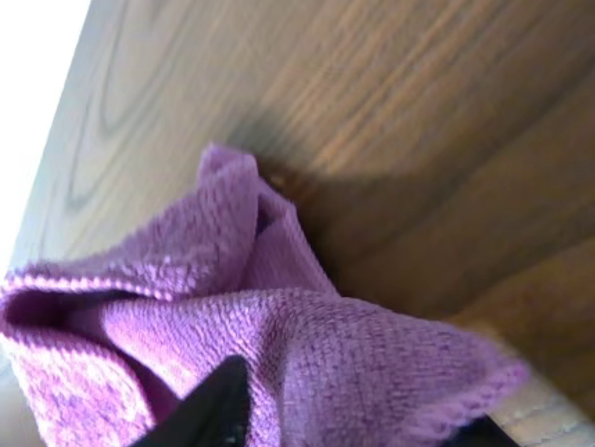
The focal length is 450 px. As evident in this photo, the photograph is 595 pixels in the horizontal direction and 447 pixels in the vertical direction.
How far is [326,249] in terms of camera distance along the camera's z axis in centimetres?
14.9

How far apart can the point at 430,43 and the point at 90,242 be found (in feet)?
0.950

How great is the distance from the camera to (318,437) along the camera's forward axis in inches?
2.99

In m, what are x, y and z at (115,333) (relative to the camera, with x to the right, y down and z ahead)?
(-0.051, 0.031, 0.129)

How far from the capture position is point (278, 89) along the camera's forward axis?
0.170m

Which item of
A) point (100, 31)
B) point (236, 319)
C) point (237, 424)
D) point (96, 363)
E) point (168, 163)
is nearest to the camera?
point (237, 424)

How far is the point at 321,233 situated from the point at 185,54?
131mm

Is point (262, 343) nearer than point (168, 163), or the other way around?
point (262, 343)

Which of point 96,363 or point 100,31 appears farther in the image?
point 100,31

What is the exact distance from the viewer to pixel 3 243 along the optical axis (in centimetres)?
58.0

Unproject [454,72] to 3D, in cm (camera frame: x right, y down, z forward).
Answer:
(4.1, -3.9, 11.4)

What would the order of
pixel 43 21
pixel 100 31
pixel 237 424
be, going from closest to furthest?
1. pixel 237 424
2. pixel 100 31
3. pixel 43 21

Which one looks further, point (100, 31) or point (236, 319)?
point (100, 31)

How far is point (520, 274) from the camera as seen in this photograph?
10.0 centimetres

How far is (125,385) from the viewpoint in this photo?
13.3 cm

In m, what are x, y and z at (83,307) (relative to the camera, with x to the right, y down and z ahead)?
(-0.063, 0.025, 0.136)

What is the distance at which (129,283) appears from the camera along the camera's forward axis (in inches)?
4.87

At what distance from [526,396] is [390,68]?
9.3 centimetres

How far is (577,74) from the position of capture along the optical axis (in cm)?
9.2

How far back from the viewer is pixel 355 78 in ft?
0.460

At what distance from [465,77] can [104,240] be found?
0.270 metres

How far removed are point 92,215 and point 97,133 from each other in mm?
58

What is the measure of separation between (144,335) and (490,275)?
0.296ft
